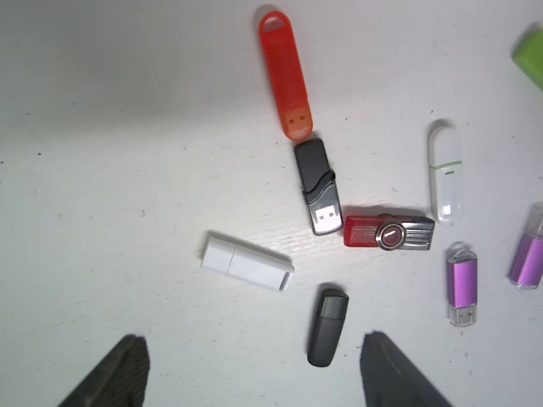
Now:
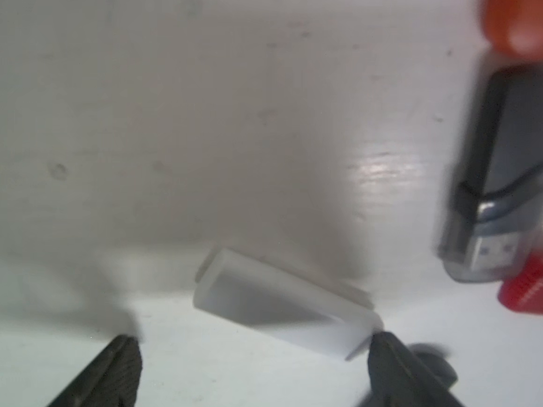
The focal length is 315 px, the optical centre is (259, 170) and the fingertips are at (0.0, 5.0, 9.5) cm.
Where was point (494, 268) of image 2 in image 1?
[334, 227]
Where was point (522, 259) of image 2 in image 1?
[344, 220]
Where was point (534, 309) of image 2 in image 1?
[360, 245]
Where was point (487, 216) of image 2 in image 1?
[312, 200]
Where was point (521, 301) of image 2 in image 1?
[351, 241]
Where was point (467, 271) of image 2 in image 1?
[318, 229]
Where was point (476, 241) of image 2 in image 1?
[315, 213]
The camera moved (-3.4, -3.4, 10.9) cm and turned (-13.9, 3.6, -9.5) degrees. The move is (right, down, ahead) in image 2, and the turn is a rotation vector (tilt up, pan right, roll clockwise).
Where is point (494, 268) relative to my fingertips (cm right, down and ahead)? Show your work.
In image 1: (334, 227)
Lens distortion: small
With the camera's turn undone = (334, 227) rotated by (13.9, -3.6, 9.5) degrees = (308, 160)
Shift in x = 308 − 494 = -186 px
Pixels from centre = 308 − 259 = 49 px
Depth = (focal length × move right − pixels from centre × move ahead) / shift = (315 × (-3.4) − 49 × 10.9) / (-186) = (-1071 − 534.1) / (-186) = -1605.1 / (-186) = 8.6 cm
Right of the camera ≈ 6.4 cm
Down from the camera ≈ 2.5 cm
Offset = (right, down, depth) − fingertips = (6.4, 2.5, 8.6) − (0.0, 5.0, 9.5) = (6.4, -2.5, -0.9) cm
Between the fingers? no
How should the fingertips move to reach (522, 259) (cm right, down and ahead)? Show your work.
In image 1: (344, 220)
Lens distortion: small
With the camera's turn undone = (344, 220) rotated by (13.9, -3.6, 9.5) degrees = (319, 155)
Shift in x = 319 − 522 = -203 px
Pixels from centre = 319 − 259 = 60 px
Depth = (focal length × move right − pixels from centre × move ahead) / shift = (315 × (-3.4) − 60 × 10.9) / (-203) = (-1071 − 654) / (-203) = -1725 / (-203) = 8.5 cm
Right of the camera ≈ 7.1 cm
Down from the camera ≈ 2.2 cm
Offset = (right, down, depth) − fingertips = (7.1, 2.2, 8.5) − (0.0, 5.0, 9.5) = (7.1, -2.8, -1.0) cm
Between the fingers? no
